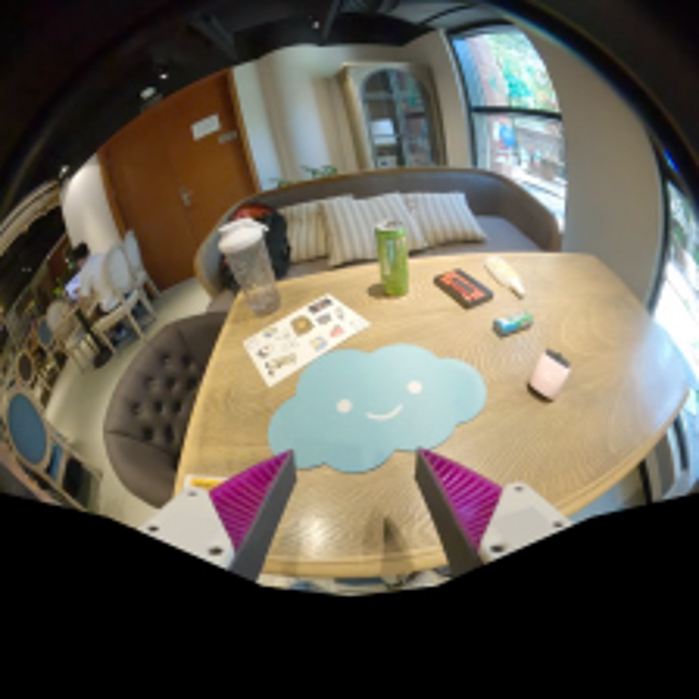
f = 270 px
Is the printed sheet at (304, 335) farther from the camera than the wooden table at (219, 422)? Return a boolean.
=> True
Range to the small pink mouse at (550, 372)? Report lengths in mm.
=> 320 mm.
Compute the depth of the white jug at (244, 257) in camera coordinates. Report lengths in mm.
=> 485 mm.
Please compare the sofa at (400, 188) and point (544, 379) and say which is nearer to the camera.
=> Point (544, 379).
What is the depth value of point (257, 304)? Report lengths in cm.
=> 56.7 cm.
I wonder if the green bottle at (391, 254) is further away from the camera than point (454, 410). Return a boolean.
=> True
